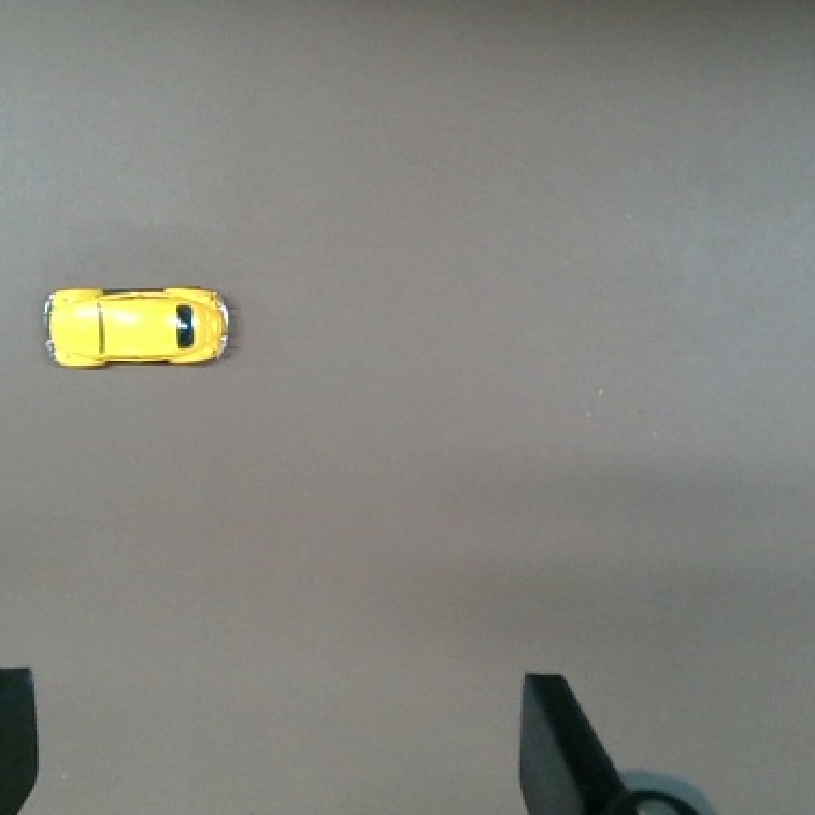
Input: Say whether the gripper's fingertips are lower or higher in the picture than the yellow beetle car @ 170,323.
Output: In the picture, the gripper's fingertips appear lower than the yellow beetle car @ 170,323.
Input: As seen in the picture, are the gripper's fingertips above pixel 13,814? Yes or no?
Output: Yes.
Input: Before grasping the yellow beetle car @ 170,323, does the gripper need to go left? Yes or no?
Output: yes
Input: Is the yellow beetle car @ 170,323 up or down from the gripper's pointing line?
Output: You'd move up.
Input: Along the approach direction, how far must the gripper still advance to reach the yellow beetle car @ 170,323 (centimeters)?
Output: About 33.6 cm, forward only.
